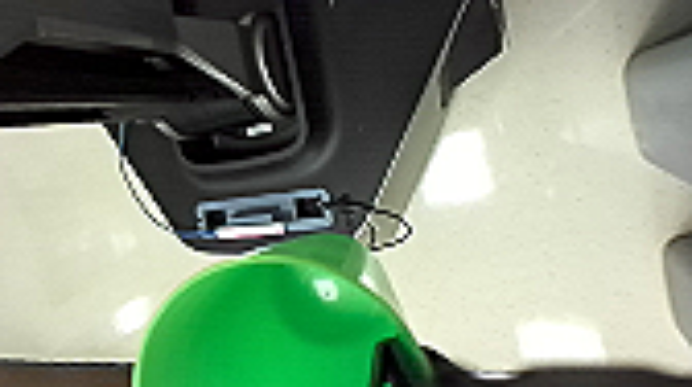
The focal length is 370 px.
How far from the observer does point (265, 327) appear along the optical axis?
18.3 cm

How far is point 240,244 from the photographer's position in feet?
1.75

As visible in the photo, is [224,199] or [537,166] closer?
[224,199]

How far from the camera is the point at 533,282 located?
2.454 feet

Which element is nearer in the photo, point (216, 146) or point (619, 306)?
point (216, 146)

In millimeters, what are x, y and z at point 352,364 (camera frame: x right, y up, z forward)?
(3, -84, 181)

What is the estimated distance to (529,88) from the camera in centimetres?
67.1

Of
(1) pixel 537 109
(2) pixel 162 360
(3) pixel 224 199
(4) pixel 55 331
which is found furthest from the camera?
(4) pixel 55 331

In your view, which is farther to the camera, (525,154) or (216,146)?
(525,154)

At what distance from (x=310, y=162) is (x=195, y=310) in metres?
0.33

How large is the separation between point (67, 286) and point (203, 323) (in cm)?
143.0

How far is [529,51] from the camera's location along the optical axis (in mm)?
657

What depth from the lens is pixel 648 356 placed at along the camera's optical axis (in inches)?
28.17

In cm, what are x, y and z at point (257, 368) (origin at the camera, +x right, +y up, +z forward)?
(-4.1, -8.3, 17.6)

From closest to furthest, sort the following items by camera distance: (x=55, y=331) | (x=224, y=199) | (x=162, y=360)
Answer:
(x=162, y=360), (x=224, y=199), (x=55, y=331)

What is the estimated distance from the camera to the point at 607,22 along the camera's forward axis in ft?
2.01

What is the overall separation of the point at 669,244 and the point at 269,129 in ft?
2.35

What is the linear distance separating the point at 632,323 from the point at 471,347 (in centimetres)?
30.6

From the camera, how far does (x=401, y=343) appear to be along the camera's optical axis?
12.9cm

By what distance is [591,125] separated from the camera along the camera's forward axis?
0.65 meters

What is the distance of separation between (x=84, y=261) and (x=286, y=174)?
109.4cm

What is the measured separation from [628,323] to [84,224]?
1.48 meters

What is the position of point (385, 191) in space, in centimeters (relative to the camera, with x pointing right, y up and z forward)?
(4.9, 0.2, 45.2)
